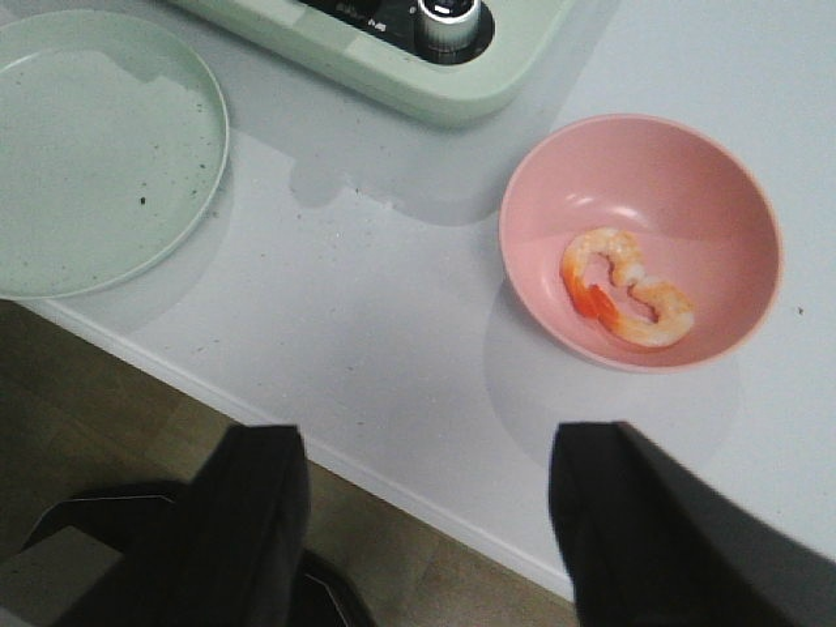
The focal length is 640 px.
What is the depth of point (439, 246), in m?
0.367
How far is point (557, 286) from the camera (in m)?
0.352
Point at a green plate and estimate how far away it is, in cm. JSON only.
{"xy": [114, 123], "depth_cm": 38.2}
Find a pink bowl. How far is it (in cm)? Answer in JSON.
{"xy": [643, 175], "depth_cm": 34.8}
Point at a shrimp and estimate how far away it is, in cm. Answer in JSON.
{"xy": [672, 307], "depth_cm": 33.8}
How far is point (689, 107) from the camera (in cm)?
40.2
